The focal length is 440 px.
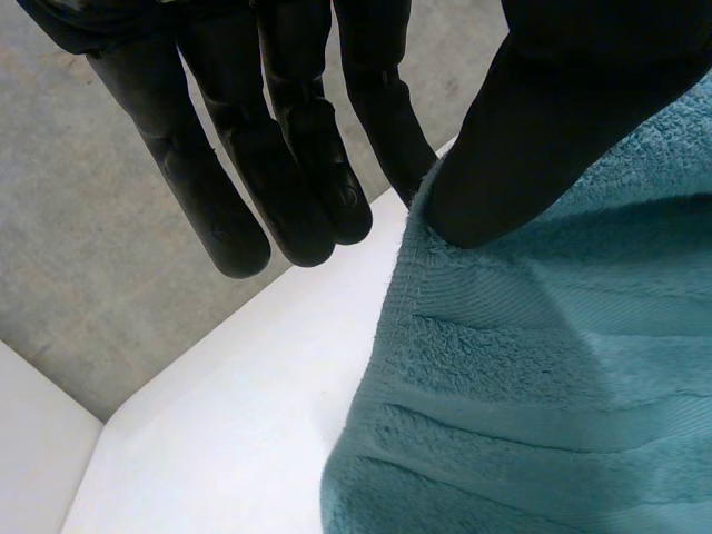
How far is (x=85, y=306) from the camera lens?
0.635 meters

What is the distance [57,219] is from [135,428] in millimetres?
307

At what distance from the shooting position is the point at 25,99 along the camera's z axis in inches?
22.14

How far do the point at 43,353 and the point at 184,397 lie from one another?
0.854ft

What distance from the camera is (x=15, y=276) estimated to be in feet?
1.966

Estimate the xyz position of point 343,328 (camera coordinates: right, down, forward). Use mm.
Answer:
(-14, 58, 441)

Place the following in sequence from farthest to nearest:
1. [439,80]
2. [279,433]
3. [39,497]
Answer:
[439,80] > [39,497] > [279,433]

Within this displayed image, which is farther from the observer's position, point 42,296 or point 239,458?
point 42,296

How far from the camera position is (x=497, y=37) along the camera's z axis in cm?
75.3

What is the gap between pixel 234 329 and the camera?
0.632 meters

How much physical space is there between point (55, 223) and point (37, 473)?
32.1cm

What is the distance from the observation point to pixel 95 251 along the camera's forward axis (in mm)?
624

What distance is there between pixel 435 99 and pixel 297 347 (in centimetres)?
50.3

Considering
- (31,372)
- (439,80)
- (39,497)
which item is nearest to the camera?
(39,497)

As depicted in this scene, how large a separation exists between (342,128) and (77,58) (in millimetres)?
372

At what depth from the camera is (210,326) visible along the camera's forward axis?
69.8 cm

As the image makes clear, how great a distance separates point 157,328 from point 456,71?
64.7cm

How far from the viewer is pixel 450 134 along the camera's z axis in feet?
2.501

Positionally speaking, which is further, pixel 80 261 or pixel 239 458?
pixel 80 261

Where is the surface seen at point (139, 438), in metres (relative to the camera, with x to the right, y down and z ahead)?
(-0.261, 0.202, 0.520)

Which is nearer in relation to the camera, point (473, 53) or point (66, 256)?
point (66, 256)

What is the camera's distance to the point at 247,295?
2.317 feet

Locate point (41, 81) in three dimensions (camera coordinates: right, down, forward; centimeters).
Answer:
(-41.1, -24.6, 56.4)
